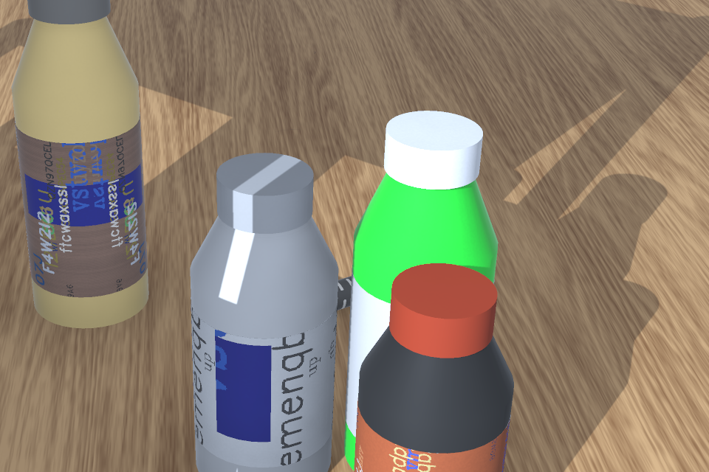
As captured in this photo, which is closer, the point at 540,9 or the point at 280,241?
the point at 280,241

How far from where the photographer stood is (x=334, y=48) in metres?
0.790

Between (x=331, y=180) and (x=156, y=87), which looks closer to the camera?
(x=331, y=180)

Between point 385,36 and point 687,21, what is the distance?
0.734ft

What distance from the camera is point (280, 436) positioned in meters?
0.397

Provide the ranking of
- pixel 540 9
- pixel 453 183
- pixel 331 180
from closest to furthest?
pixel 453 183, pixel 331 180, pixel 540 9

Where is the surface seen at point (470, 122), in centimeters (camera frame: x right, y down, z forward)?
(3.6, -3.6, 38.2)

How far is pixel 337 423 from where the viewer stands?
44.8cm

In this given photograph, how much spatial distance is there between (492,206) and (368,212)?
0.745ft

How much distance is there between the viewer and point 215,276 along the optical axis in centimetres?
37.6

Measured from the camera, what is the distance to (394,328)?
1.127ft

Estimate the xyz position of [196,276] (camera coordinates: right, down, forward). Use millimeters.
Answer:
(-50, 13, 383)

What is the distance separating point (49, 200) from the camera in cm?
46.9

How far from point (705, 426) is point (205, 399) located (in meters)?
0.190

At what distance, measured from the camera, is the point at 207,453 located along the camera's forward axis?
1.343ft

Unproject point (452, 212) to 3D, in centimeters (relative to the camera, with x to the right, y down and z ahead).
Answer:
(3.0, -0.7, 37.2)

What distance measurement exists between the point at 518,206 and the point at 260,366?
25.5 centimetres

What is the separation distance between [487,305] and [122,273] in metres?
0.202

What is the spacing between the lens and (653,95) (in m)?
0.741

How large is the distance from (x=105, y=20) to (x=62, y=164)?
0.187 feet

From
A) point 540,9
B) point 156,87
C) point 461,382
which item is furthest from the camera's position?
point 540,9

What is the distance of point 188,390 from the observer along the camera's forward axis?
0.462m

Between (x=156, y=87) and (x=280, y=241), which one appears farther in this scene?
(x=156, y=87)
